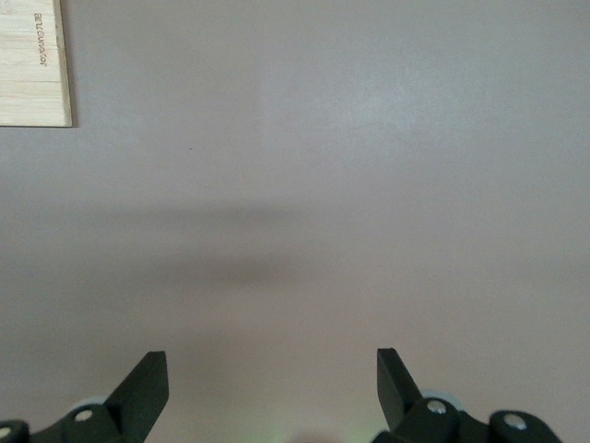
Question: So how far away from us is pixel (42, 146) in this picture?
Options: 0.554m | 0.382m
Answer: 0.554m

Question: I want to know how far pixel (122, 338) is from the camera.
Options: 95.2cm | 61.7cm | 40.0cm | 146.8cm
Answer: 61.7cm

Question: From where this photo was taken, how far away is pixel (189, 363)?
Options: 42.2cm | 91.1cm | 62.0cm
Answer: 62.0cm

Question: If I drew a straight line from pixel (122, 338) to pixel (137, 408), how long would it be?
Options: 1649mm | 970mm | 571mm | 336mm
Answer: 571mm

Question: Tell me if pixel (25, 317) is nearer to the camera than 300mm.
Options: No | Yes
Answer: No

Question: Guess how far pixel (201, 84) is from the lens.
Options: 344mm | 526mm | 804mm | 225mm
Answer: 526mm

